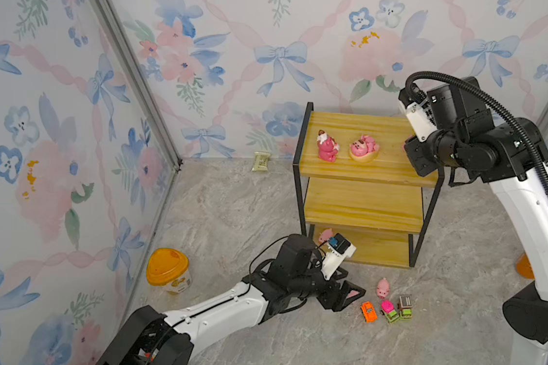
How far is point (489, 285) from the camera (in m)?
0.952
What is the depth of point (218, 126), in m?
1.151
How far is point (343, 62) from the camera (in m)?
0.988
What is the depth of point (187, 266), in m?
0.873
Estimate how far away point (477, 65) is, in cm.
99.7
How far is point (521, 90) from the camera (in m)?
1.049
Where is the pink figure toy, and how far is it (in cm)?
(328, 148), 71.7 cm
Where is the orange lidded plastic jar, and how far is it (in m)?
(168, 268), 0.853 m
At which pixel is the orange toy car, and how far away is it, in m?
(369, 313), 0.879 m
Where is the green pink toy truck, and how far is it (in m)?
(387, 307), 0.880 m
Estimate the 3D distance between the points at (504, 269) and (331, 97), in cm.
67.9
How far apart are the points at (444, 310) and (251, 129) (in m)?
0.778
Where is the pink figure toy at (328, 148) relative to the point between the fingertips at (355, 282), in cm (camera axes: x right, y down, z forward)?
-6.1, -29.1, -11.2
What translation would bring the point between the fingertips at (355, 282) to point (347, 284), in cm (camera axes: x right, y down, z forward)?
-2.3, -1.8, -8.9
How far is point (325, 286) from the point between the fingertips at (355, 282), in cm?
10.7
